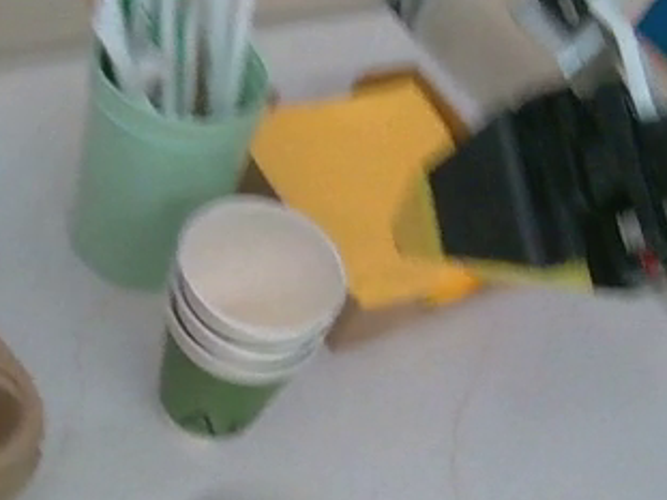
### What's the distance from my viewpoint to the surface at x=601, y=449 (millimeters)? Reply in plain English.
The surface at x=601, y=449 has a depth from the camera of 617 mm.

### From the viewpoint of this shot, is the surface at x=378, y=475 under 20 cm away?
No

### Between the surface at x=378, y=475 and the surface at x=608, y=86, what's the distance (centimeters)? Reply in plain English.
The actual distance between the surface at x=378, y=475 and the surface at x=608, y=86 is close to 32.5 cm.

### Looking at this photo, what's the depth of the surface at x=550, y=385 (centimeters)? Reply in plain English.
From where the picture was taken, the surface at x=550, y=385 is about 64.1 cm away.

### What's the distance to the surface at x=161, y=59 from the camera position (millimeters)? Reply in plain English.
In this image, the depth of the surface at x=161, y=59 is roughly 499 mm.

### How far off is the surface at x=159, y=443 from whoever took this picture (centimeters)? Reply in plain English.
The surface at x=159, y=443 sits 50.7 cm from the camera.

